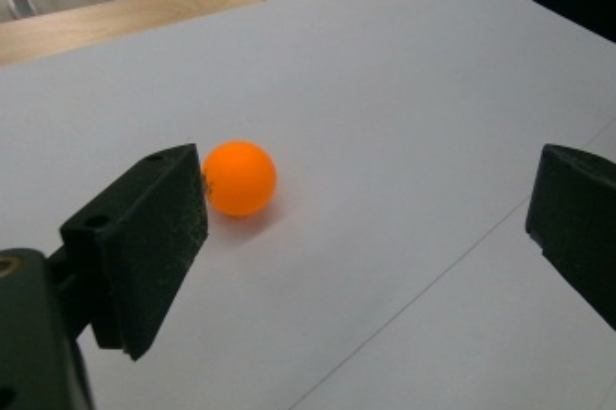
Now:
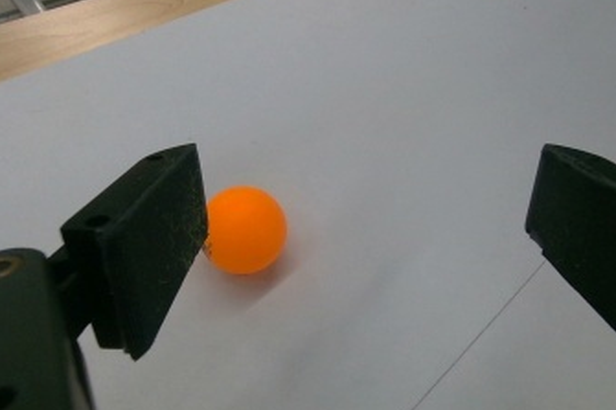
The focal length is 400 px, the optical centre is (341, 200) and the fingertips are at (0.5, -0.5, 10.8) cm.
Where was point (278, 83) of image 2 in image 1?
[273, 75]
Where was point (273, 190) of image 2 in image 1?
[265, 146]
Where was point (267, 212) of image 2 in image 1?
[260, 163]
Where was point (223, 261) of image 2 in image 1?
[219, 203]
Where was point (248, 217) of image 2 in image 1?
[242, 167]
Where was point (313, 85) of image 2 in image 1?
[305, 77]
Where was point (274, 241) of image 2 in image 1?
[266, 189]
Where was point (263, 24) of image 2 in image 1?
[263, 28]
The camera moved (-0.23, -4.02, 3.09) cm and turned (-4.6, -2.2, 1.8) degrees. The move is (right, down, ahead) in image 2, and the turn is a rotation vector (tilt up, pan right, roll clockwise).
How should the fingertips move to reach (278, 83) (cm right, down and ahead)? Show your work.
In image 1: (273, 75)
Lens distortion: small
With the camera's turn undone = (273, 75) rotated by (4.6, 2.2, -1.8) degrees = (283, 42)
Disparity in y = 42 - 83 = -41 px
Pixels from centre = 42 - 200 = -158 px
Depth = (focal length · move down - pixels from centre · move ahead) / disparity = (400 · (-4.02) - (-158) · 3.09) / (-41) = (-1608 - (-488.22)) / (-41) = -1119.78 / (-41) = 27.3 cm
Right of the camera = (x - centre x) · depth / focal length = (278 - 341) · 27.3 / 400 = -4.3 cm
Down from the camera = (y - centre y) · depth / focal length = (83 - 200) · 27.3 / 400 = -8.0 cm
Offset = (right, down, depth) - fingertips = (-4.3, -8.0, 27.3) - (0.5, -0.5, 10.8) = (-4.8, -7.5, 16.5) cm
If I closed now, would that point be between the fingertips? no
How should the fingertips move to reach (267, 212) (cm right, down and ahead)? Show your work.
In image 1: (260, 163)
Lens distortion: small
With the camera's turn undone = (260, 163) rotated by (4.6, 2.2, -1.8) degrees = (273, 133)
Disparity in y = 133 - 212 = -79 px
Pixels from centre = 133 - 200 = -67 px
Depth = (focal length · move down - pixels from centre · move ahead) / disparity = (400 · (-4.02) - (-67) · 3.09) / (-79) = (-1608 - (-207.03)) / (-79) = -1400.97 / (-79) = 17.7 cm
Right of the camera = (x - centre x) · depth / focal length = (267 - 341) · 17.7 / 400 = -3.3 cm
Down from the camera = (y - centre y) · depth / focal length = (212 - 200) · 17.7 / 400 = 0.5 cm
Offset = (right, down, depth) - fingertips = (-3.3, 0.5, 17.7) - (0.5, -0.5, 10.8) = (-3.8, 1.0, 6.9) cm
If I closed now, would that point be between the fingertips? no
